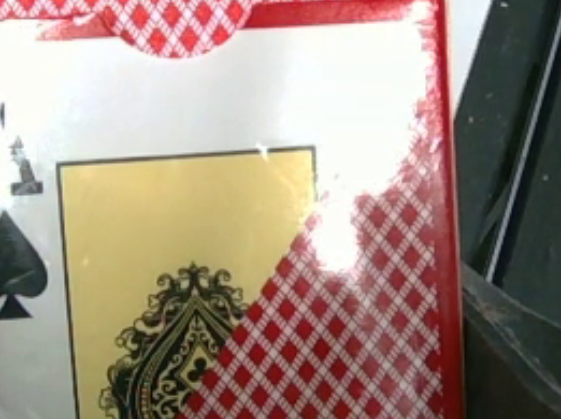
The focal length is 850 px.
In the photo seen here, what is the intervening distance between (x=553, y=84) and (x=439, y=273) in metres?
0.28

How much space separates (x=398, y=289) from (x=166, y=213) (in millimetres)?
29

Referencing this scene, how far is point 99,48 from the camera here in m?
0.10

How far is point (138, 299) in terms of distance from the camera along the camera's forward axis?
0.10m

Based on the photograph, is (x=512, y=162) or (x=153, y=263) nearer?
(x=153, y=263)

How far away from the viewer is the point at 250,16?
0.10m

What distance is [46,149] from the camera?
99 millimetres

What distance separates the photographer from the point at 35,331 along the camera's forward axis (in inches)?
3.91

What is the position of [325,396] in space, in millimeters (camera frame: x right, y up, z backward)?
(5, -22, -103)

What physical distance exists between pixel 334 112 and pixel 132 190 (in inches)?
1.02

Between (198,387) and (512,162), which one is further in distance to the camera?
(512,162)

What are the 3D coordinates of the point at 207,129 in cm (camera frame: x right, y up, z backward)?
(-0.9, 1.0, -10.0)

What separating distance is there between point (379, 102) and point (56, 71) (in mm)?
39

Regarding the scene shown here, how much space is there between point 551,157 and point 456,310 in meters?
0.27

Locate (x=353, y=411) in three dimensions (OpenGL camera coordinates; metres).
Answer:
(0.009, -0.024, -0.104)

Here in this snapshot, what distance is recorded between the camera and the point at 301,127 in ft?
0.33

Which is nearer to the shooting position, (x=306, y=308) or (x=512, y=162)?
(x=306, y=308)

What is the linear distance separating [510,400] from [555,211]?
0.930 feet

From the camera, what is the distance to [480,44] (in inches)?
14.24

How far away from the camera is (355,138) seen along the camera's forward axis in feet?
0.34

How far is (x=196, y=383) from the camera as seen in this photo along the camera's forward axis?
0.332 ft
